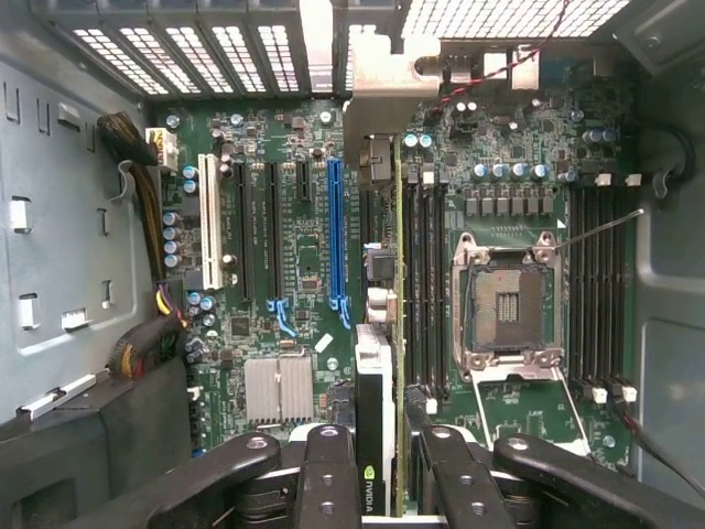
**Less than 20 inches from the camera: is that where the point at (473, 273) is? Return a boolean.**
True

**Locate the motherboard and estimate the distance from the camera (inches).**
(286, 220), 11.4 inches

